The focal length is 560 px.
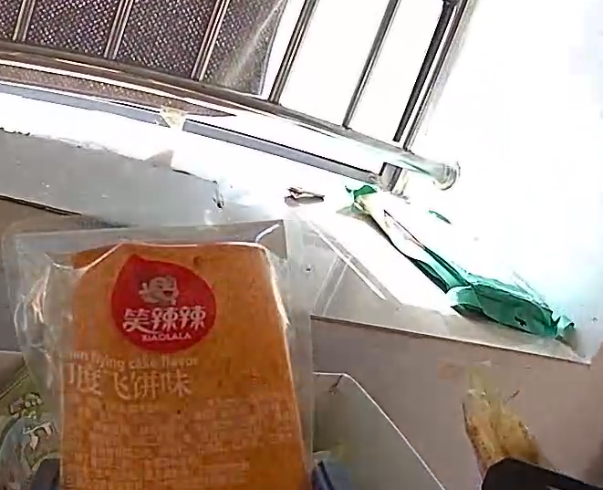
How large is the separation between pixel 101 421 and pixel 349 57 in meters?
0.828

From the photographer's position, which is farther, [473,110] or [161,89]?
[473,110]

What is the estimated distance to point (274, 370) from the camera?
0.126 meters

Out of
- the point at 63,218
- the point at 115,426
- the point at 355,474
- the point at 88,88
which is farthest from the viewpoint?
the point at 88,88

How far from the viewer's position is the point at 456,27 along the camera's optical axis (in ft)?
3.209

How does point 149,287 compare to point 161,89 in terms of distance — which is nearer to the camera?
point 149,287

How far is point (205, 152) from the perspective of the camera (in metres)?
0.808

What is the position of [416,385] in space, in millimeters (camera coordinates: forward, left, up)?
(540, -117, -135)

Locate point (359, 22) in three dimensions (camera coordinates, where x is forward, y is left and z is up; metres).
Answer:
(0.841, -0.103, 0.352)

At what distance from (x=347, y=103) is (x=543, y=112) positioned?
0.321m

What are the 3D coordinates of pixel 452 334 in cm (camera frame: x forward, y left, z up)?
(54.5, -15.3, -8.5)

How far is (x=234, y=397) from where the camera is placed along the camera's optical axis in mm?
121

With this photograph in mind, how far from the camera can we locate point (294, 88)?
84.6 cm

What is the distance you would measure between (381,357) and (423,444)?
0.168m

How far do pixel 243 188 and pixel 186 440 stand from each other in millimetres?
610

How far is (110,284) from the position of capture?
12.8 cm

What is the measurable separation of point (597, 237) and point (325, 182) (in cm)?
45.0

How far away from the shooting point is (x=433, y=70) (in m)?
0.987

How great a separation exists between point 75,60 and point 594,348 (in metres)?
0.793

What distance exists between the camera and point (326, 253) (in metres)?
0.607

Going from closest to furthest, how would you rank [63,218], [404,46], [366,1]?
1. [63,218]
2. [366,1]
3. [404,46]

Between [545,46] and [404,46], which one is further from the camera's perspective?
[404,46]

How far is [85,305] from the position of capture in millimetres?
124
